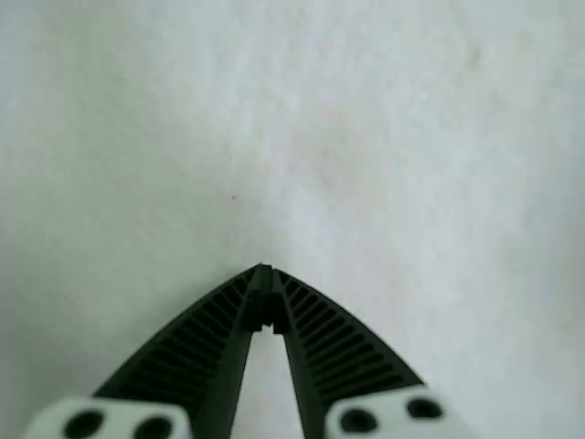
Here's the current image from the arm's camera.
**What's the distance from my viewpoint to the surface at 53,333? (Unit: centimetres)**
14.4 cm

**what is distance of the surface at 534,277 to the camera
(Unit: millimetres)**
126 mm

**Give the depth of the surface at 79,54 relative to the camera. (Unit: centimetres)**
13.6 cm

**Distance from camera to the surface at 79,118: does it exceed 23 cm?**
no

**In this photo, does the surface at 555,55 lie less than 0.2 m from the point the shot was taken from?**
yes

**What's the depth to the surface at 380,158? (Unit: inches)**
5.1 in

